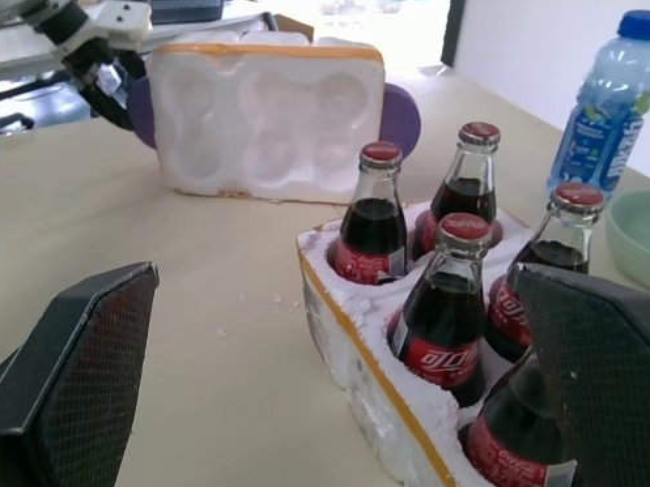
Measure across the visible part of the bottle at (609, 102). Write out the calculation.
Physical size ≈ 7.0 cm
Opposite edges: (579, 90), (642, 115)
Size in pixels = sqrt((642 - 579)^2 + (115 - 90)^2) = 68 px
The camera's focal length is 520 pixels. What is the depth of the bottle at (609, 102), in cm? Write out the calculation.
Depth = focal length * physical size / size in pixels = 520 * 7.0 / 68 = 53.5 cm
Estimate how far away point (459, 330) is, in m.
0.286
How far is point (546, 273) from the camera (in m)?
0.092
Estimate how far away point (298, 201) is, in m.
0.634
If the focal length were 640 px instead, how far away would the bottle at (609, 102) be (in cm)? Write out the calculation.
Depth = focal length * physical size / size in pixels = 640 * 7.0 / 68 = 65.9 cm
